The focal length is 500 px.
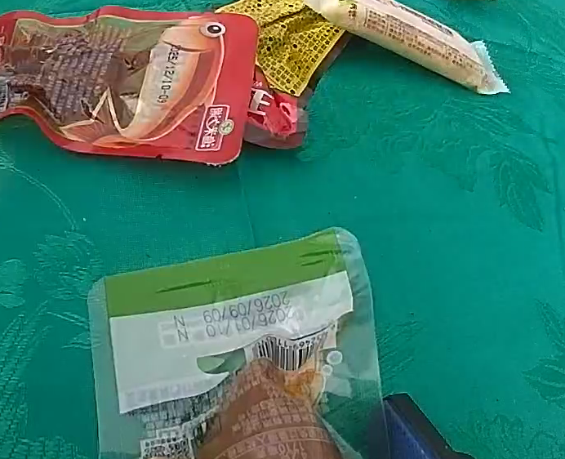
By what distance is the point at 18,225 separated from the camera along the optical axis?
13.3cm

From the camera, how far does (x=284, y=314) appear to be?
0.122 m

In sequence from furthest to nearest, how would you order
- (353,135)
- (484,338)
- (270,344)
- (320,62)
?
(320,62) > (353,135) > (484,338) > (270,344)

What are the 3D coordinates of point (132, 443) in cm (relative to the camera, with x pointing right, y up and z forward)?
(-3.2, -4.8, 10.2)

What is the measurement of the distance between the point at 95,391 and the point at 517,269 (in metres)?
0.141

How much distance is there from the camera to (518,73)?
0.261 meters

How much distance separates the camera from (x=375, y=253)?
0.154 metres

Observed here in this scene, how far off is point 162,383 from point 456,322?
88 mm

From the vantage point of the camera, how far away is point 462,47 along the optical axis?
0.736 feet

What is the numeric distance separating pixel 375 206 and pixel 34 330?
0.113 meters

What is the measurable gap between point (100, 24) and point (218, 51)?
5.1cm

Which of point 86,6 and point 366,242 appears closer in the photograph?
point 366,242

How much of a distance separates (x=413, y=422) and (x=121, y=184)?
0.356 ft

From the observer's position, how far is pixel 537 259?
0.171 m

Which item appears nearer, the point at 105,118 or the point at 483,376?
the point at 483,376

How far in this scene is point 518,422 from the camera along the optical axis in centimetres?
12.8

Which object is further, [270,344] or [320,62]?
[320,62]

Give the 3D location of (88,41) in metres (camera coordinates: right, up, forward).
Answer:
(-0.070, 0.073, 0.172)

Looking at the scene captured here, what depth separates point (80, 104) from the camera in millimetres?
158

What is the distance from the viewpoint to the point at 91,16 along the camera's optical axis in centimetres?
18.3

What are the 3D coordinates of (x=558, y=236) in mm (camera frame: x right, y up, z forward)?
(113, -1, 182)

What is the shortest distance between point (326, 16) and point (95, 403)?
17.3 centimetres

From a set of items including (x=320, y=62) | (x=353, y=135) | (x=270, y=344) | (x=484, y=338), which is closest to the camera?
(x=270, y=344)
